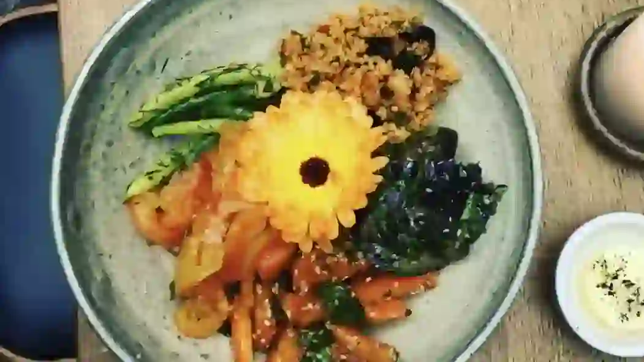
Longest visible extent of the grain bulgur pile in meters? Answer: 0.09
Longest side of the green asparagus spear at (x=207, y=87) — how long in meters? Answer: 0.08
If you measured the cooked greens at (x=200, y=114) with a tape, what would you get along its longest side in meters? Answer: 0.10
Planning a pinch grasp on the yellow flower garnish: how wide is it in meters? Answer: 0.08
